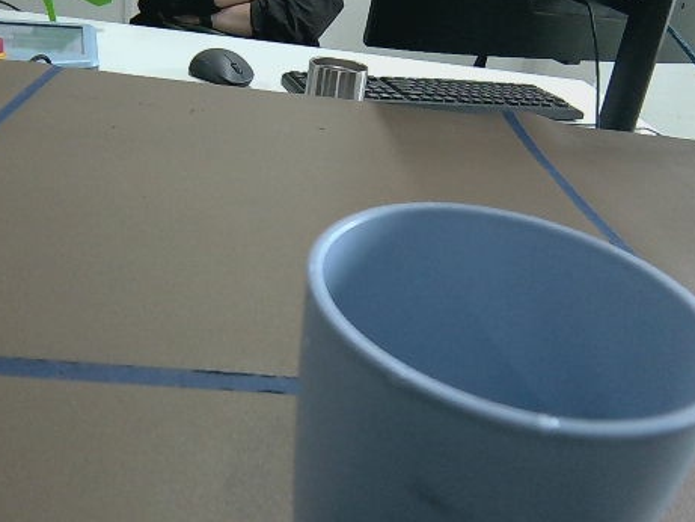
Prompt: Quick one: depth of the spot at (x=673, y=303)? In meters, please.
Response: 0.147 meters

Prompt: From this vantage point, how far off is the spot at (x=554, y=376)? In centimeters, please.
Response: 17.0 centimeters

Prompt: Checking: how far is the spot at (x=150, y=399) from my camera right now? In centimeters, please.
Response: 25.0 centimeters

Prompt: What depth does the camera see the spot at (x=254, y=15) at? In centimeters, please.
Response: 150.4 centimeters

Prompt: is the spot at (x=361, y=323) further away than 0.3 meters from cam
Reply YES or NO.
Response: NO

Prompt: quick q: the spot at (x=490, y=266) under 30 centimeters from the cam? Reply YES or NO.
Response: YES

